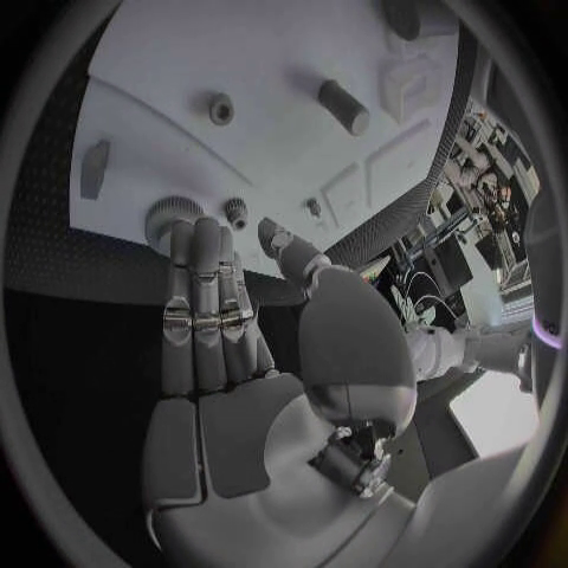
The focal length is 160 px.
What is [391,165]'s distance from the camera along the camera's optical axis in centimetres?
16.7

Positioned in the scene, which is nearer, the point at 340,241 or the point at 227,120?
the point at 227,120

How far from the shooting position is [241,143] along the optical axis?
9.1 centimetres

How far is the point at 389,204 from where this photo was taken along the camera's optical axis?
274mm

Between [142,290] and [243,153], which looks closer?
[243,153]

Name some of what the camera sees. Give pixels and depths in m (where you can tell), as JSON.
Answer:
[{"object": "thick peg", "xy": [343, 108]}, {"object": "large grey gear", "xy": [165, 219], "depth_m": 0.110}, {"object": "small gear", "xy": [237, 212], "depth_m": 0.140}]

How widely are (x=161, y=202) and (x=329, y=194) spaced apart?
18.2 cm

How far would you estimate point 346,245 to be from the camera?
377 millimetres

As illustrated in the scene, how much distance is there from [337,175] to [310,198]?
0.040 meters

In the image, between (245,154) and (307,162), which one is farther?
(307,162)

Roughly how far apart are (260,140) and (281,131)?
0.051 ft

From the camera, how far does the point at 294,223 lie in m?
0.215

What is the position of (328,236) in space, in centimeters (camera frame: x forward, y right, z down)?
(28.9, 9.2, -7.2)

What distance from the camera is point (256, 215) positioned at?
17.4 centimetres

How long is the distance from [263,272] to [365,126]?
266 mm

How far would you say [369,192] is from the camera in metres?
0.210

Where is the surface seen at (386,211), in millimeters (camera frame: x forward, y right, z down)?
(298, 240, -131)

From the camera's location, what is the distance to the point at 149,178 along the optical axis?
0.280 ft
